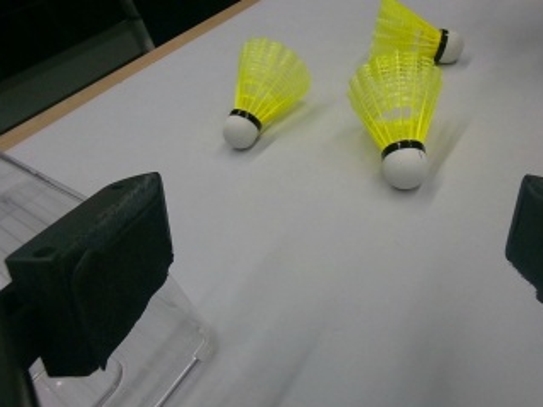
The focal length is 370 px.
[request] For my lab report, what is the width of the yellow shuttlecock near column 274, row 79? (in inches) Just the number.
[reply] 1.9
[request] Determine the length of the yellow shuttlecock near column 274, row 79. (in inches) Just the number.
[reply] 2.7
